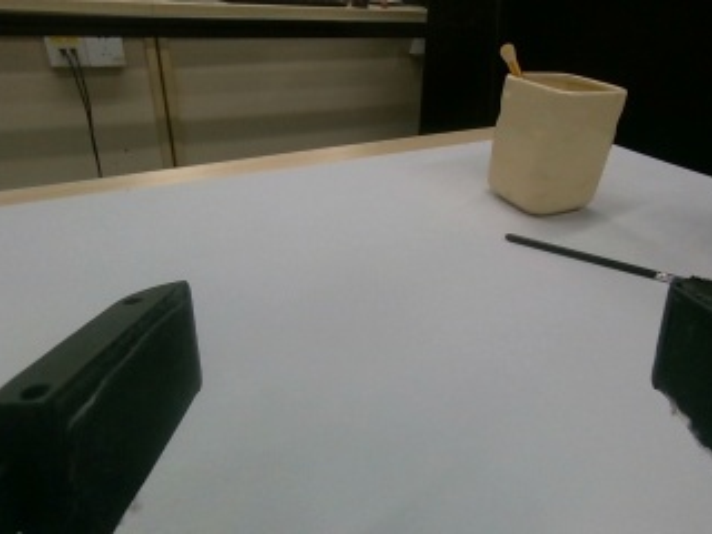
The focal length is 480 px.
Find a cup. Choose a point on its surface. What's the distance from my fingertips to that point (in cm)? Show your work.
Where the fingertips would meet: at (420, 299), depth ≈ 11.4 cm
Cup: at (559, 107), depth ≈ 38.4 cm
Forward = object depth - fingertip depth = 38.4 - 11.4 = 27.0 cm
Right of the fingertips ≈ 13.4 cm
Down from the fingertips ≈ -13.5 cm
Distance = √(forward² + right² + down²) = √(27.0² + 13.4² + (-13.5)²) = 33.0 cm
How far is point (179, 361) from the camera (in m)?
0.082
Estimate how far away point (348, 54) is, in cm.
166.9
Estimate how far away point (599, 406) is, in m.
0.242
